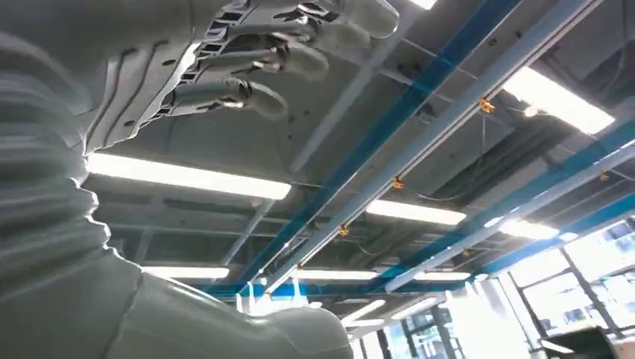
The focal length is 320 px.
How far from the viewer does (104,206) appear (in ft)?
8.97

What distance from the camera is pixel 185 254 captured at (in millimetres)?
3413

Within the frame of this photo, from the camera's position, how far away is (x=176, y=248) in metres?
3.38
